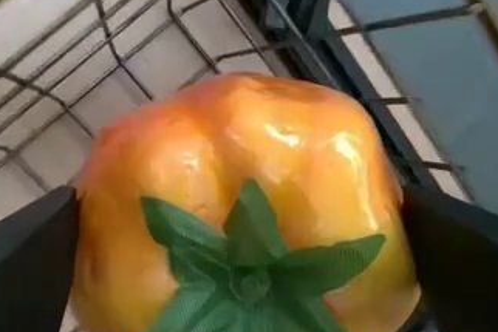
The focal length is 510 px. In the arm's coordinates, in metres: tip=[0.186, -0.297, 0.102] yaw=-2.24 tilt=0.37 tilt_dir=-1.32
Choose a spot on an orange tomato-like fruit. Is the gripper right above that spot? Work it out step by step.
Orange tomato-like fruit: at (240, 247)
Going straight down, the gripper lands at: (240, 219)
Error right in the image ≈ -0.005 m
Error up in the image ≈ -0.002 m
Image right, in the arm's axes = (cos(yaw), sin(yaw)) = (cos(-2.24), sin(-2.24)) = (-0.620, -0.784)
Image up, in the arm's axes = (-sin(yaw), cos(yaw)) = (0.784, -0.620)
Move = error right * image right + error up * image up = -0.005 * (-0.620, -0.784) + (-0.002) * (0.784, -0.620) = (0.002, 0.005) m
Target = tip + move = (0.186, -0.297) + (0.002, 0.005) = (0.188, -0.292) m
Distance to move = sqrt(0.002^2 + 0.005^2) = 0.005 m
Lined up (within 0.02 m)? 0.005 < 0.02, so yes
